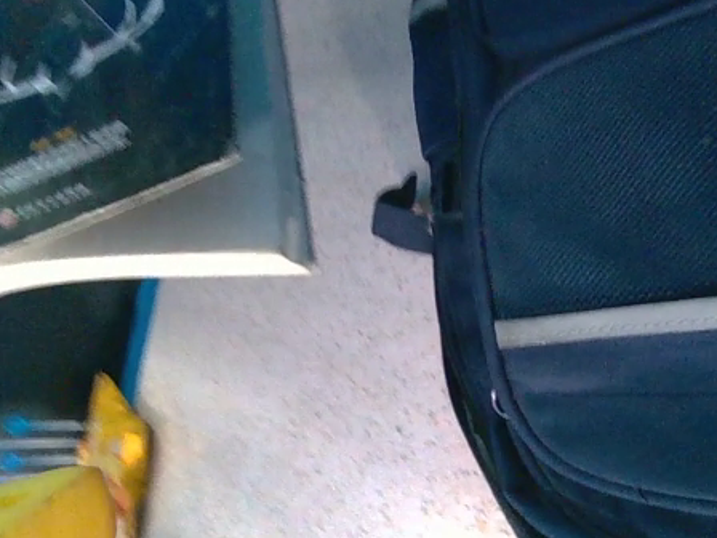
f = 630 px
Relative to the camera, is the point at <436, 471> nearer than the point at <184, 421>? -> Yes
Relative to the camera, is the point at <468, 420> nearer than the point at <119, 319>? -> Yes
Relative to the camera, is the point at <18, 236> nearer than the point at <432, 119>? -> Yes
